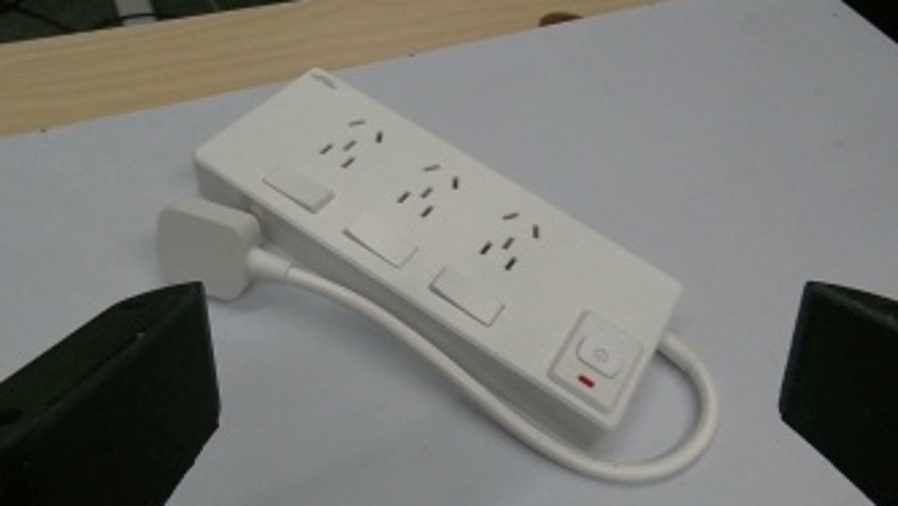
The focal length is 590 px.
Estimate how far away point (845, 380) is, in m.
0.083
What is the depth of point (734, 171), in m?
0.347
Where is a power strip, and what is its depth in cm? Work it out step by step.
Location: (536, 304)
Edge pixels: (233, 124), (642, 372)
Span in pixels = √((642 - 233)² + (372 - 124)²) = 478 px
Physical span ≈ 21.0 cm
Depth = focal length · physical span / span in pixels = 590 · 21.0 / 478 = 25.9 cm
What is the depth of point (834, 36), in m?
0.453
